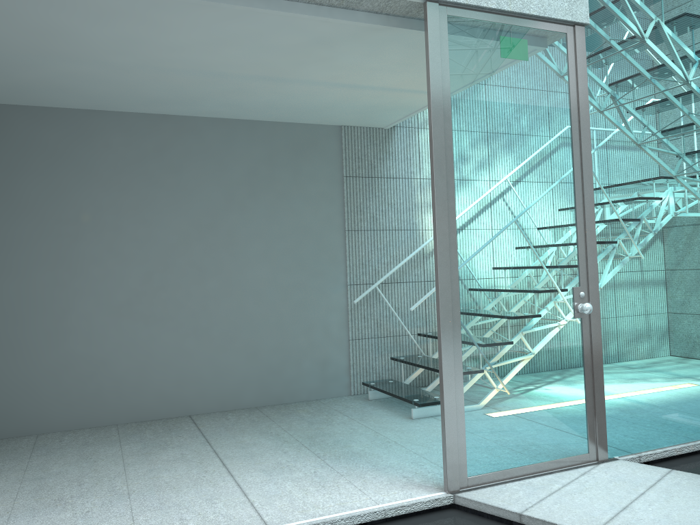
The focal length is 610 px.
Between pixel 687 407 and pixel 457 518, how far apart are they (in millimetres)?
1449

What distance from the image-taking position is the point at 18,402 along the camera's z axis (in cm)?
362

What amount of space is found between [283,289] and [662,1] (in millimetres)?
2859

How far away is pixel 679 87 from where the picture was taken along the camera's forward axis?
3130mm

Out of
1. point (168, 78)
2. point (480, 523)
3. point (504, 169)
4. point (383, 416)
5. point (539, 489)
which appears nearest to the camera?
point (480, 523)

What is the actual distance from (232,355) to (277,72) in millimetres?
1938

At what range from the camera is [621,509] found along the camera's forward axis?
2241 mm

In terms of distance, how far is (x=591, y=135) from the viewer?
2.88 m

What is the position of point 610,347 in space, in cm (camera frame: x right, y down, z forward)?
(123, 50, 285)

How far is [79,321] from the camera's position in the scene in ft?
12.4

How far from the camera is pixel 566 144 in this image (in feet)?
9.24

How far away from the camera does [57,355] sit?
12.2ft

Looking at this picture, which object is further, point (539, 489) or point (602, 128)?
point (602, 128)

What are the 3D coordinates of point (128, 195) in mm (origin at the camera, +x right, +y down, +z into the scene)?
(-1433, -300, 3927)

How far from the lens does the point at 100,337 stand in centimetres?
381

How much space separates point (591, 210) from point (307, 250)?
83.4 inches

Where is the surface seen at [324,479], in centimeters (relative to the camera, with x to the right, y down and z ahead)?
(-11, 105, 268)

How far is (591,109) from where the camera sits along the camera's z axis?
2.89 metres

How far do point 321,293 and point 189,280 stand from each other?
0.94 m

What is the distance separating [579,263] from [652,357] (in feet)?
2.09

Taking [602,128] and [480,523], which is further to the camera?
[602,128]

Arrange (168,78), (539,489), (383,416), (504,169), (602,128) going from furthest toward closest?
(383,416) → (168,78) → (602,128) → (504,169) → (539,489)
